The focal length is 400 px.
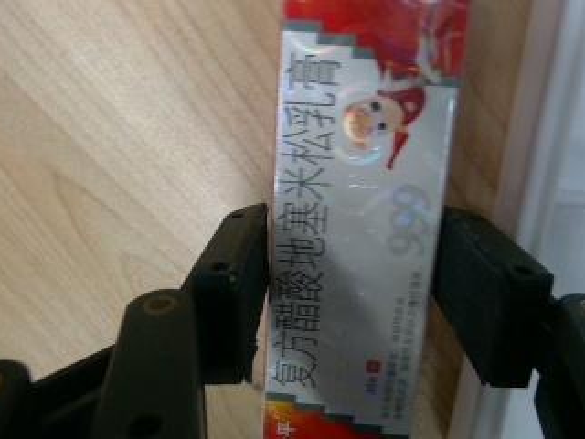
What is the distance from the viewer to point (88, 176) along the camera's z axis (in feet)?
0.396

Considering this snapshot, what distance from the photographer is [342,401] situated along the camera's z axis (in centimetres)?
8.9

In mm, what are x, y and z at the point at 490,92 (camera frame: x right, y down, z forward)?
(55, -35, 106)

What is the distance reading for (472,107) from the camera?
0.353 ft

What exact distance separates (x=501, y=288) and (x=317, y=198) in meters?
0.038

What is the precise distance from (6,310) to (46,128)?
0.199ft

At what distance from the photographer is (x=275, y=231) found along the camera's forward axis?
0.084m

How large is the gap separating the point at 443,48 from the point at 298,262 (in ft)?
0.164

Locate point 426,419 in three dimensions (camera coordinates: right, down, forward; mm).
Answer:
(45, 67, 130)

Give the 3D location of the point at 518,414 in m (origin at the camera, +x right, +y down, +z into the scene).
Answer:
(0.074, 0.064, 0.126)

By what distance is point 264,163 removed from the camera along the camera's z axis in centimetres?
11.6

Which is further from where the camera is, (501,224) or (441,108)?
(501,224)

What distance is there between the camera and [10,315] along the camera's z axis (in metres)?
0.132

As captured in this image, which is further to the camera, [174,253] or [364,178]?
[174,253]

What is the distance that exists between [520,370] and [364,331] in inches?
1.20

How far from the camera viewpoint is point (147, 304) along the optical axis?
6.8 centimetres

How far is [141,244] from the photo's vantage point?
0.124 m

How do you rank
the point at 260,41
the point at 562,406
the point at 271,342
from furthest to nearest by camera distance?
the point at 260,41 > the point at 271,342 > the point at 562,406

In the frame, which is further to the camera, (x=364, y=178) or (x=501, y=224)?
(x=501, y=224)

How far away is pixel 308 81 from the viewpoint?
76mm

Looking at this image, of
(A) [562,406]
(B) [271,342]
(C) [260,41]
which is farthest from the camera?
(C) [260,41]

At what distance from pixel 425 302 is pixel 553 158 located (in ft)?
0.201

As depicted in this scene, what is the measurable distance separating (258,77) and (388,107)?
0.159 feet
